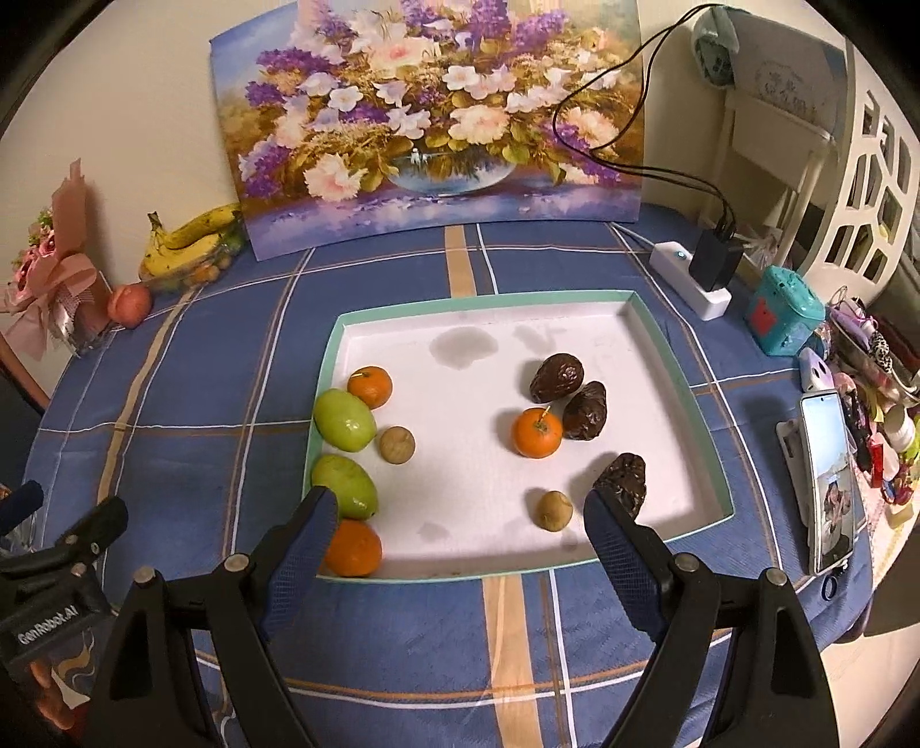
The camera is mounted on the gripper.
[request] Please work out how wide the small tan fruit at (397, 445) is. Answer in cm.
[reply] About 2.7 centimeters
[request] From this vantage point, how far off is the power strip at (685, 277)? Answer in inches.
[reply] About 13.0 inches
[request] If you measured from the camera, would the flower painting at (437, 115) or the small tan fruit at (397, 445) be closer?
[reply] The small tan fruit
